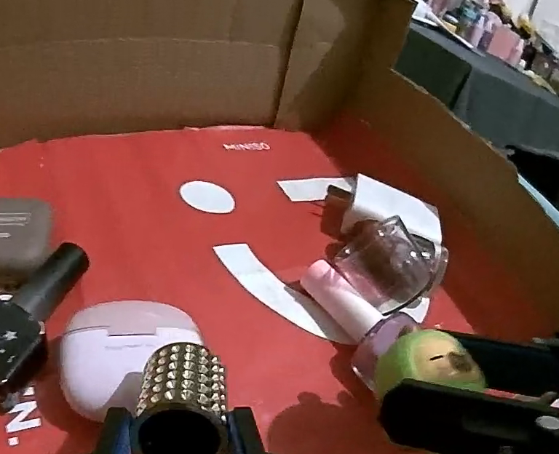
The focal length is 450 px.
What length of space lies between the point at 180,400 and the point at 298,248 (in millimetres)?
153

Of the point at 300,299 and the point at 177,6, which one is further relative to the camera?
the point at 177,6

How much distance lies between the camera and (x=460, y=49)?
3.571 ft

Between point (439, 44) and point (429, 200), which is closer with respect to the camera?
point (429, 200)

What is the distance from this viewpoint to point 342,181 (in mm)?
326

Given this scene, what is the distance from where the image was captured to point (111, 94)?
0.877 feet

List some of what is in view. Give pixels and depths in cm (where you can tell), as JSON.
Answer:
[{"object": "studded tube", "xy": [183, 407]}, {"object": "red liner", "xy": [151, 193], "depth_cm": 24.6}]

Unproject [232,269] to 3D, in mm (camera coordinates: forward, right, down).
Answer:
(217, -23, 21)

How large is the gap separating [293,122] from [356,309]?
195mm

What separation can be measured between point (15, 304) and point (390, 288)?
168 mm

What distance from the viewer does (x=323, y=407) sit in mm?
174

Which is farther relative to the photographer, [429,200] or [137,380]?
[429,200]

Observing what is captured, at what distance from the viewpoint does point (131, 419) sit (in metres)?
0.103

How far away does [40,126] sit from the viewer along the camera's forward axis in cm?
25.2

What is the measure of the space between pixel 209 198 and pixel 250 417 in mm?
168

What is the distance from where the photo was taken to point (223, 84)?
30.5cm

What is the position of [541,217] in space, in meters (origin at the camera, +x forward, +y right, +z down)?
(0.236, 0.157, -0.012)

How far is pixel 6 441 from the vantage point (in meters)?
0.119
